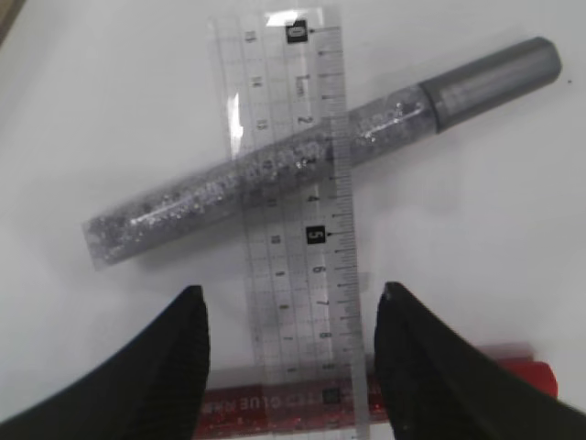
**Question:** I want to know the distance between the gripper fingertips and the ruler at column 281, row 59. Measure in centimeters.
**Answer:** 6.1 centimeters

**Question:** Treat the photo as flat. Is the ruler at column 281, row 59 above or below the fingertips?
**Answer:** above

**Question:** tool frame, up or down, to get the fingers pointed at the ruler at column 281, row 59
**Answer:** up

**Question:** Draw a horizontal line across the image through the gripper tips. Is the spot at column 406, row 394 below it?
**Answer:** yes

